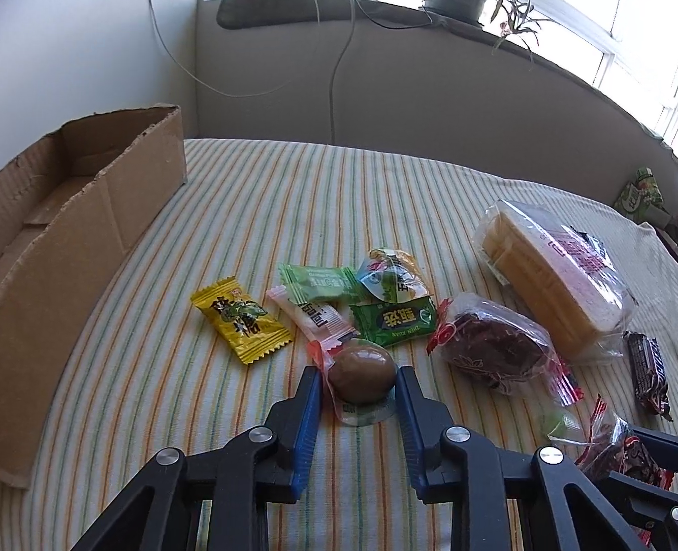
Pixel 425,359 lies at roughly 0.14 m from the camera.
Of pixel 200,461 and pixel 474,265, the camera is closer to pixel 200,461.
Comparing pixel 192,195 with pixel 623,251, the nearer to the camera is pixel 192,195.
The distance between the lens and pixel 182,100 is 0.48 m.
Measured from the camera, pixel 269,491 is 0.06 m away.
